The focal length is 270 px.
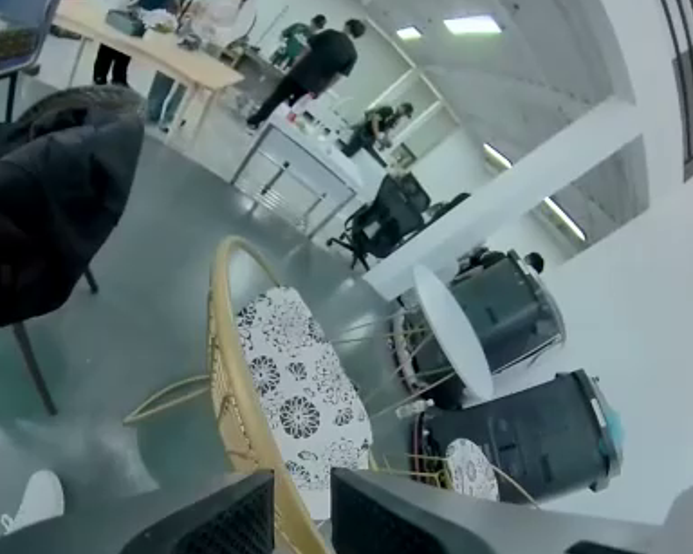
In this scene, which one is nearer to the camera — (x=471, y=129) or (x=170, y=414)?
(x=170, y=414)

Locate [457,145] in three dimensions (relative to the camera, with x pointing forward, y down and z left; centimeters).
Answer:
(497.4, -251.2, -209.3)

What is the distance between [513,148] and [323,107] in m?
3.403

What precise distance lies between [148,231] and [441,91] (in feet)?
18.099

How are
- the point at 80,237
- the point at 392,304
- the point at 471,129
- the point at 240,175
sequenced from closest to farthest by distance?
the point at 80,237 < the point at 240,175 < the point at 392,304 < the point at 471,129

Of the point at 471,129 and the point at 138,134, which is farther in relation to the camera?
the point at 471,129

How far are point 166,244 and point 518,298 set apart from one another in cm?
176.8

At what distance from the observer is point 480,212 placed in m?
1.731

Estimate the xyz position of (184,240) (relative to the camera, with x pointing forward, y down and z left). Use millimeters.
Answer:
(1061, -177, 683)

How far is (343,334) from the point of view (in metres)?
1.503

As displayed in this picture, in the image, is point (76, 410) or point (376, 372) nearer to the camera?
point (76, 410)

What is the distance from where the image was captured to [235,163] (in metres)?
2.096

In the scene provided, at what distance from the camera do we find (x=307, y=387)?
0.510 m

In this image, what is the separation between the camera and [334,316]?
1.554 meters

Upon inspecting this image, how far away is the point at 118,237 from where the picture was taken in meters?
0.832

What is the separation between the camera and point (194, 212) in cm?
121.3

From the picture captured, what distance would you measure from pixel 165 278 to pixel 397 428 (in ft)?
4.488

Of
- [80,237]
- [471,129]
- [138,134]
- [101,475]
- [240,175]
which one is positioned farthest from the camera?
[471,129]

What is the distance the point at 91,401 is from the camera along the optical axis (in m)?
0.479

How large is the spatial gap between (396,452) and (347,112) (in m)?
5.644

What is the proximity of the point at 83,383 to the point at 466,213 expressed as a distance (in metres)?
2.101

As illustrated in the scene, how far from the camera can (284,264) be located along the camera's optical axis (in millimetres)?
1492

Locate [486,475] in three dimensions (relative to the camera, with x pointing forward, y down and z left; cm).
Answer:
(82.8, 72.8, -56.6)
